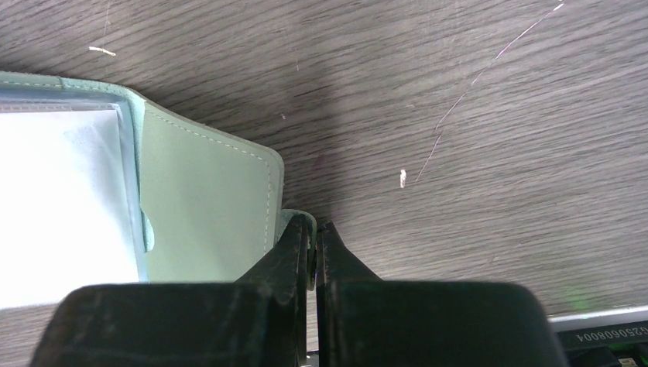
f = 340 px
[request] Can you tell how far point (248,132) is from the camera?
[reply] 13.3 cm
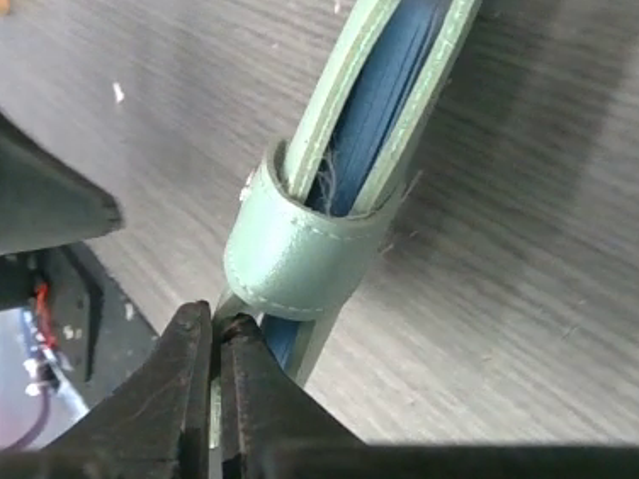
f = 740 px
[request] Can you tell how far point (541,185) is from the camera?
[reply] 16.9 cm
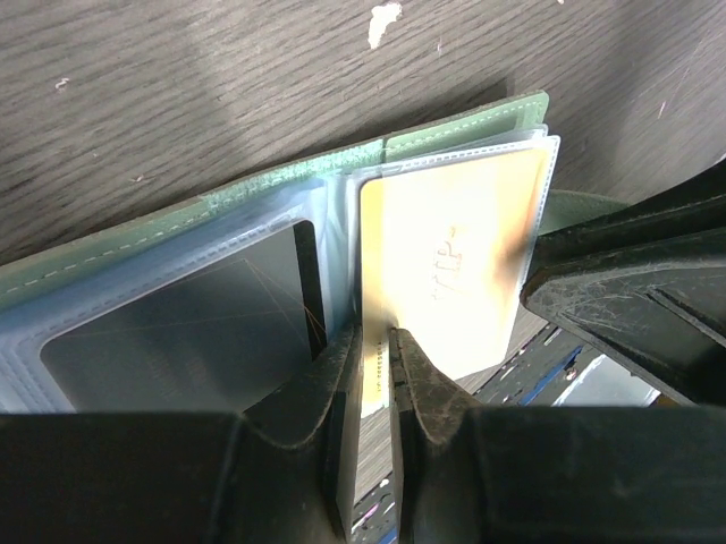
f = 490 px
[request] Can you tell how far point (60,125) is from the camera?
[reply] 7.7 cm
